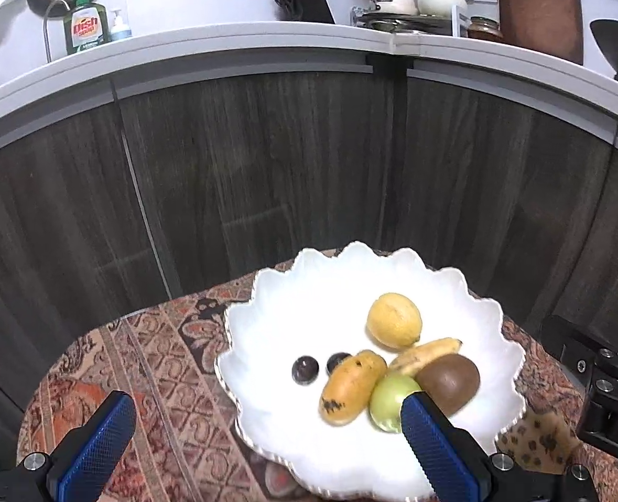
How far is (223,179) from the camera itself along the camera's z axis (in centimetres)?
45.0

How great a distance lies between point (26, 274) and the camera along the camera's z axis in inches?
12.91

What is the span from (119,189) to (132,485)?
35.3cm

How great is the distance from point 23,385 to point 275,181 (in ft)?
1.942

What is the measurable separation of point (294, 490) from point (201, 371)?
0.158 m

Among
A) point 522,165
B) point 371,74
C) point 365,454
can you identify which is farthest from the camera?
point 371,74

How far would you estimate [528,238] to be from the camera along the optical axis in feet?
1.254

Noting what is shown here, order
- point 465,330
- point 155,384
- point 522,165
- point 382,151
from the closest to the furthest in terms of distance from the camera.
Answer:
point 155,384 < point 465,330 < point 522,165 < point 382,151

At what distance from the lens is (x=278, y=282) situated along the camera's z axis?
0.345m

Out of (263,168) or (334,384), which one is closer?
(334,384)

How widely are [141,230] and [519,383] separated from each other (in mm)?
511

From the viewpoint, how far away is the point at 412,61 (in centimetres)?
45.7

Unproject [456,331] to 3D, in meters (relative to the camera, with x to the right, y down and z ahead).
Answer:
(0.166, 0.083, 0.325)

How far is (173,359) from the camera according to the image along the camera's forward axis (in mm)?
314

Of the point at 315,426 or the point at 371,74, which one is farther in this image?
the point at 371,74

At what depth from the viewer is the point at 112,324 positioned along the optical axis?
0.349m

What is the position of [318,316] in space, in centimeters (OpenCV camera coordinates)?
(1.2, 7.3, 35.3)

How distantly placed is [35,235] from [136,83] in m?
0.240

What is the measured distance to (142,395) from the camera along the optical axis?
0.272 m

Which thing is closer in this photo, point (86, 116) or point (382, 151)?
point (86, 116)

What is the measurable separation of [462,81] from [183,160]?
16.42 inches

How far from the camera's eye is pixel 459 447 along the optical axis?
2.76 inches

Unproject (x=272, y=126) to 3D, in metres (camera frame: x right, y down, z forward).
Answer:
(-0.048, -0.186, 0.449)
